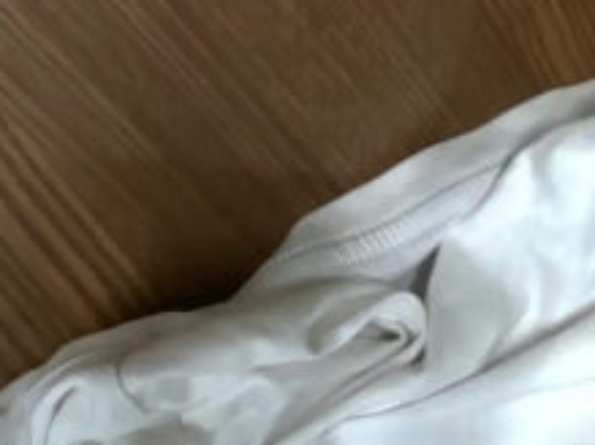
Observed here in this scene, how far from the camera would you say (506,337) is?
9.44 inches

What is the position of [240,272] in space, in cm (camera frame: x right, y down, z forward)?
(-1.6, 1.4, 25.1)

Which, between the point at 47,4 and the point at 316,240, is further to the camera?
the point at 316,240

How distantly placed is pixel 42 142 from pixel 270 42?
0.209 ft

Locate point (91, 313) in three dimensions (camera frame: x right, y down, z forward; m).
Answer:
(-0.058, 0.025, 0.247)

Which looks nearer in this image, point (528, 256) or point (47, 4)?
point (47, 4)

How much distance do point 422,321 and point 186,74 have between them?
9.0cm

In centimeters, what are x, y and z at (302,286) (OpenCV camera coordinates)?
(0.1, 1.7, 24.3)

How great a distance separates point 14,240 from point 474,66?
0.131 m

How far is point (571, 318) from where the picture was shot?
0.240 metres

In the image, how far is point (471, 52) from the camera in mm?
236

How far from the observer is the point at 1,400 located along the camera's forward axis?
0.802ft

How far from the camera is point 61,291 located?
242mm

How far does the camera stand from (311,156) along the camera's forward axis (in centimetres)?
24.0

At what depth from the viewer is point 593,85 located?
9.65 inches

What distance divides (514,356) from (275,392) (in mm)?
64

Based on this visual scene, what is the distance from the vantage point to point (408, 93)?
23.8 cm

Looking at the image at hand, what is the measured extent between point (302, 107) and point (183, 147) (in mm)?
33

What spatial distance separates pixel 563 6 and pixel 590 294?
77 millimetres

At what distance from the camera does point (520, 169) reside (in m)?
0.237
